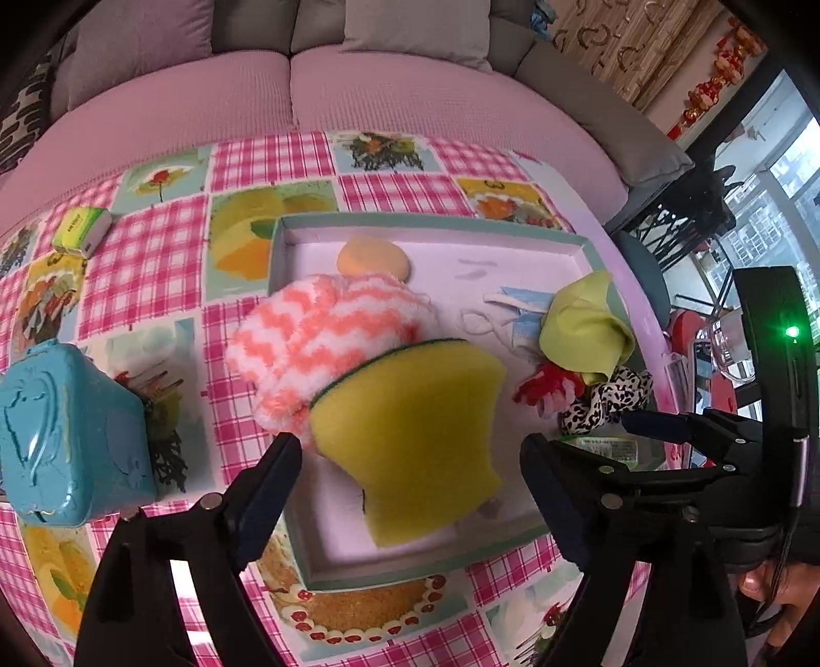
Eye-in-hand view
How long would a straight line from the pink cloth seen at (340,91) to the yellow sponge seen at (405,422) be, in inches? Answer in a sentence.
In the real scene, the pink cloth seen at (340,91) and the yellow sponge seen at (405,422) are separated by 21.0 in, point to point.

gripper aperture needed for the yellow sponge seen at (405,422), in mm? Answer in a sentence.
The span of the yellow sponge seen at (405,422) from edge to edge is 68 mm.

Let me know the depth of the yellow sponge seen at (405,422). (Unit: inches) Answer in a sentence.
From the viewpoint of this photo, the yellow sponge seen at (405,422) is 4.4 in away.

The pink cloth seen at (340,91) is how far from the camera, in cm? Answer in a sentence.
The camera sees the pink cloth seen at (340,91) at a depth of 37.2 cm.

